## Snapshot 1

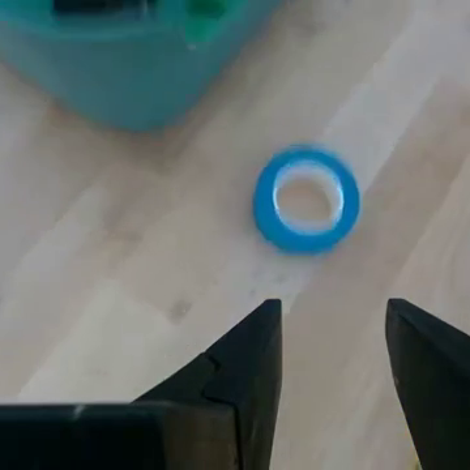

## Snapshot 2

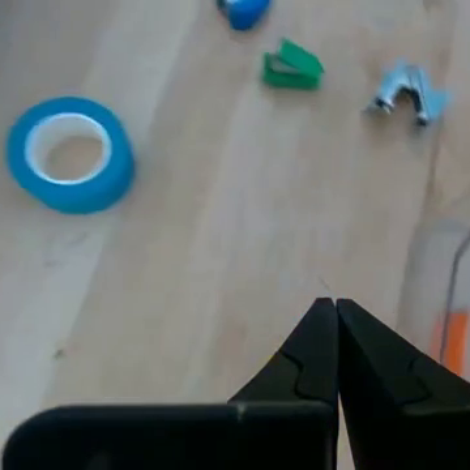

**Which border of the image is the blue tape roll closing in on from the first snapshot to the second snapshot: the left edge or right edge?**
Left edge.

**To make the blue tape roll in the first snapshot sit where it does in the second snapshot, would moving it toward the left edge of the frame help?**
Yes.

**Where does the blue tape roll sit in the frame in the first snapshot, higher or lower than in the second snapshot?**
Lower.

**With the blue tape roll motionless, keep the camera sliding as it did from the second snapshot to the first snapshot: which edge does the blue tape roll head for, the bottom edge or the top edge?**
The bottom edge.

